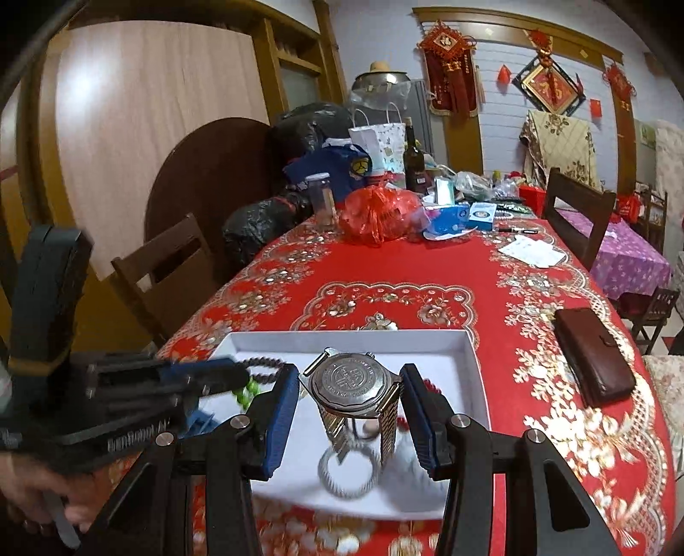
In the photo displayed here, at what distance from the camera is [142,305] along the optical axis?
0.643 metres

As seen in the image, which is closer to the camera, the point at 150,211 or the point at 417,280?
the point at 417,280

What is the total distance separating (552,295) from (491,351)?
0.641 feet

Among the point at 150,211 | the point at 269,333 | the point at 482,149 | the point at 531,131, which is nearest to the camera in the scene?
the point at 269,333

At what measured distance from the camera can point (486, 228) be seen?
0.613m

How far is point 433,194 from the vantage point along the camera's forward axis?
0.811 m

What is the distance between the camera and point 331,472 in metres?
0.210

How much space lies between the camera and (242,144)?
1.134 metres

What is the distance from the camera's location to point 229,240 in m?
0.848

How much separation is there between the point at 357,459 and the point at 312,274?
41.1cm

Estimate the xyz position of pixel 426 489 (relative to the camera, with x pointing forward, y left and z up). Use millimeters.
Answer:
(179, -71, -160)

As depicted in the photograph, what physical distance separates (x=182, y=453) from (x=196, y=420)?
0.817 ft

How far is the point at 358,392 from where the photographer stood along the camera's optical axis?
10.9cm

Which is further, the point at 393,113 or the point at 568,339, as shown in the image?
the point at 393,113

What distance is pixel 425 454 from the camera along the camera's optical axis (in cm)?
7.0

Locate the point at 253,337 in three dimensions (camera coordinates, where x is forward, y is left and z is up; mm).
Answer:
(369, 133, -49)

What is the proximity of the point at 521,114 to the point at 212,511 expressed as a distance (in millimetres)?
3010
